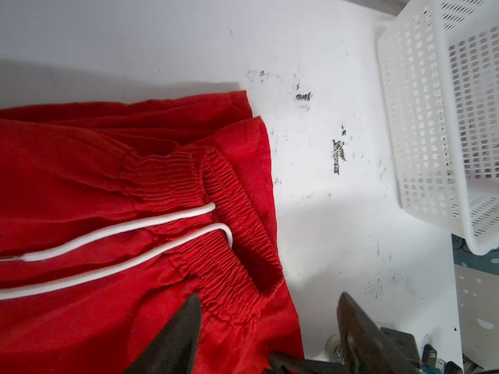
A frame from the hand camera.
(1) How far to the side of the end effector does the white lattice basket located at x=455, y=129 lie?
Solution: For the white lattice basket located at x=455, y=129: 222 mm to the right.
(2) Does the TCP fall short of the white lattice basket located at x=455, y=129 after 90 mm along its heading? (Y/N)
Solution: Y
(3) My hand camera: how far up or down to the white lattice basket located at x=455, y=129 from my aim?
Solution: Jog 30 mm up.
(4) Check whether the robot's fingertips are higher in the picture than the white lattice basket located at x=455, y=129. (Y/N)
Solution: N.
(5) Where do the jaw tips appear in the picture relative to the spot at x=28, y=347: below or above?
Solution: In the picture, the jaw tips are above the spot at x=28, y=347.
